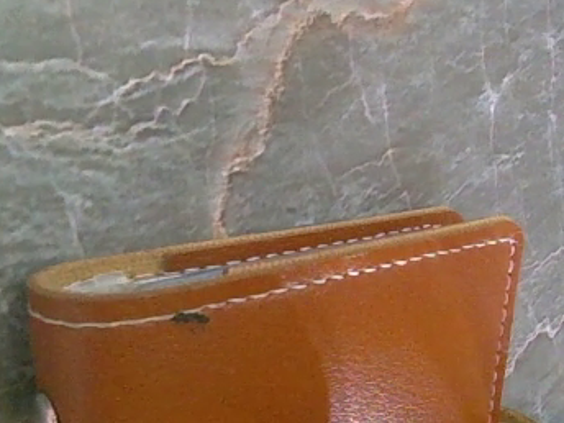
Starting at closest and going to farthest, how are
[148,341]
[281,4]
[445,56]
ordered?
1. [148,341]
2. [281,4]
3. [445,56]

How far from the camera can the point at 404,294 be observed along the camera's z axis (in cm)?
8.9

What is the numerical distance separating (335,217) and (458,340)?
0.089 feet

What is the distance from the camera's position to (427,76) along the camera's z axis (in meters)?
0.108

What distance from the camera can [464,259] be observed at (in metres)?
0.095

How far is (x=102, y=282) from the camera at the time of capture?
7.4 cm

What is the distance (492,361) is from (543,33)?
0.216 ft

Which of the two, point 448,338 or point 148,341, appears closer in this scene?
point 148,341

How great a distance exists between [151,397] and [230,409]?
0.011 m

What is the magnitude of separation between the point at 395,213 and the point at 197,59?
4.2 centimetres

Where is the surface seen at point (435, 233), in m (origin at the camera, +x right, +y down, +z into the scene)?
(0.022, 0.003, 0.092)

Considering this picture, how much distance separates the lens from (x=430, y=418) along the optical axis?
99mm

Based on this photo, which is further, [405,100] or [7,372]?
[405,100]

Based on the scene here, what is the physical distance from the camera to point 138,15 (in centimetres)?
7.8

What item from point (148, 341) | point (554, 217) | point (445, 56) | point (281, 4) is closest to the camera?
point (148, 341)

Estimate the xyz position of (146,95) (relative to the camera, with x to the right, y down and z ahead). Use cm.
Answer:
(-1.6, -1.4, 8.0)

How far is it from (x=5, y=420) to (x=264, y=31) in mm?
58

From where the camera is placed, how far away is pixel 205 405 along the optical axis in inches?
2.94

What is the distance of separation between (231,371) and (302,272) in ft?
0.047

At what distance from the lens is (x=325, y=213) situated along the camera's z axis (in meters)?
0.100

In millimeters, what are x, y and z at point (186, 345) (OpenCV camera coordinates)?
(-10, 15, 71)

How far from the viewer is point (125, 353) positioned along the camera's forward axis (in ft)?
0.223

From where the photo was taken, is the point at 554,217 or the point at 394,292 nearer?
the point at 394,292
